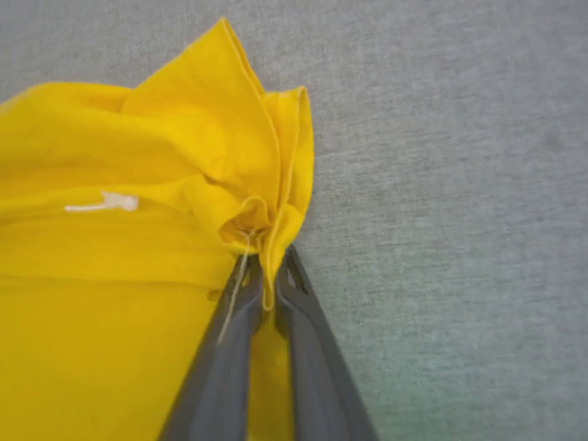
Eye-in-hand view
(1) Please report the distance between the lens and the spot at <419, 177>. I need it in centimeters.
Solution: 10.1
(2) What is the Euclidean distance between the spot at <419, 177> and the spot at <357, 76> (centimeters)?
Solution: 4.1
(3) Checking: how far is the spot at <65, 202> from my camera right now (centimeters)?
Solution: 10.4
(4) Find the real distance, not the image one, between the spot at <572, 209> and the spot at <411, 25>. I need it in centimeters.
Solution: 7.8
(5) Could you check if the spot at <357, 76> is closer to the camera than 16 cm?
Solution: Yes.
